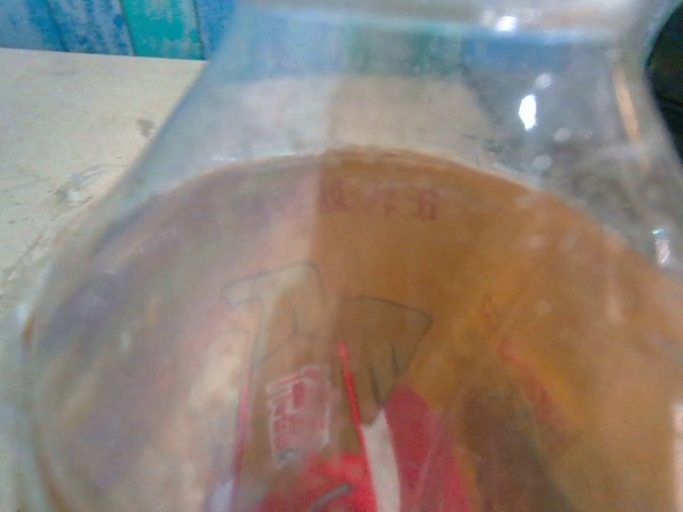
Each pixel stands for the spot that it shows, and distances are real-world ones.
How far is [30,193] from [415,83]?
30.9 cm

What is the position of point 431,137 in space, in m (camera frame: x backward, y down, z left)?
(-0.348, -0.100, -0.074)

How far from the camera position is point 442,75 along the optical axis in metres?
0.38

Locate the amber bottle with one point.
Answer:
(427, 321)

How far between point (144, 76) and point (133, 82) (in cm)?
1.7

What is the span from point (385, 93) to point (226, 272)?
0.23 meters

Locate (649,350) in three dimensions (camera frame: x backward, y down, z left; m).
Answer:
(-0.206, 0.047, -0.153)

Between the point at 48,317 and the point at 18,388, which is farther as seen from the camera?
the point at 48,317

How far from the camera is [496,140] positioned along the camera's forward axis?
355 mm

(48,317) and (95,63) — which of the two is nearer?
(48,317)

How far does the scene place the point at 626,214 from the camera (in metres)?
0.29

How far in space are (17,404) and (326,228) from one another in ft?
0.54

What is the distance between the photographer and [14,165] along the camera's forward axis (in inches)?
11.21

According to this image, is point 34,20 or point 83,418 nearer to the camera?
point 83,418

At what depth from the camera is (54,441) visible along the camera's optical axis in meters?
0.17

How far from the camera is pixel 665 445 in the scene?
17.1 cm

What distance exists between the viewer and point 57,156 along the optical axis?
297mm

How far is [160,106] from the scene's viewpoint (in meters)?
0.37
